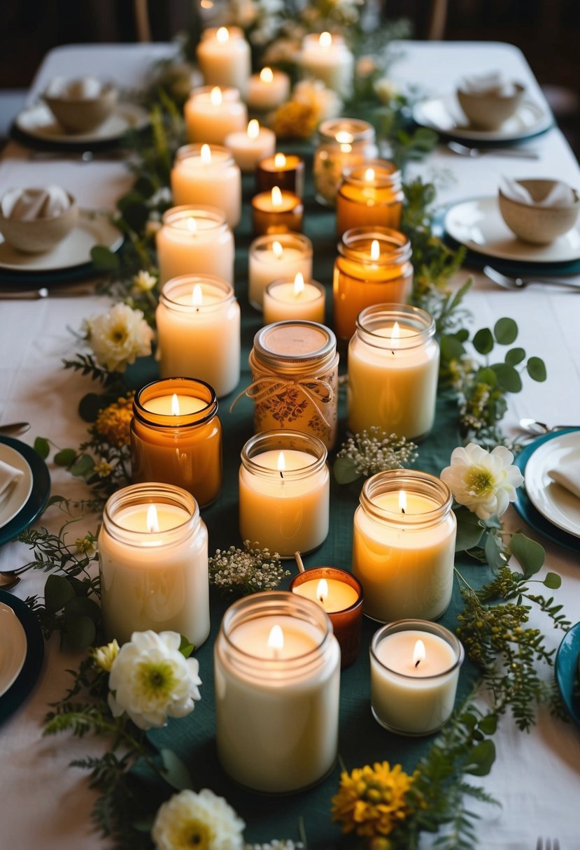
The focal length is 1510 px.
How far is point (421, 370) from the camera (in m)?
1.42
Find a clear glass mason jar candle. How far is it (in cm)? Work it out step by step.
Pixel: (276, 693)
Opposite edges: (275, 591), (278, 793)
Apparent size = √((278 − 275)² + (793 − 591)²) = 202 px
True size ≈ 14.3 cm
Depth = focal length × true size ÷ apparent size = 1510 × 14.3 ÷ 202 = 106.9 cm
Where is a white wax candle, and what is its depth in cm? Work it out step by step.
Pixel: (153, 574)
Opposite edges: (143, 504), (163, 630)
Apparent size = √((163 − 143)² + (630 − 504)²) = 128 px
True size ≈ 9.9 cm
Depth = focal length × true size ÷ apparent size = 1510 × 9.9 ÷ 128 = 116.8 cm
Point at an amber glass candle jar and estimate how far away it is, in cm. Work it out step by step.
Pixel: (177, 437)
Opposite edges: (161, 381), (201, 505)
Apparent size = √((201 − 161)² + (505 − 381)²) = 130 px
True size ≈ 11.4 cm
Depth = focal length × true size ÷ apparent size = 1510 × 11.4 ÷ 130 = 132.4 cm
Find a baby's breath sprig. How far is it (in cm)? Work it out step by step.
Pixel: (373, 455)
Opposite edges: (334, 464), (415, 444)
Apparent size = √((415 − 334)² + (464 − 444)²) = 83 px
True size ≈ 7.7 cm
Depth = focal length × true size ÷ apparent size = 1510 × 7.7 ÷ 83 = 140.1 cm
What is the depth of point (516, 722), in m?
1.14
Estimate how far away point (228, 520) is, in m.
1.35
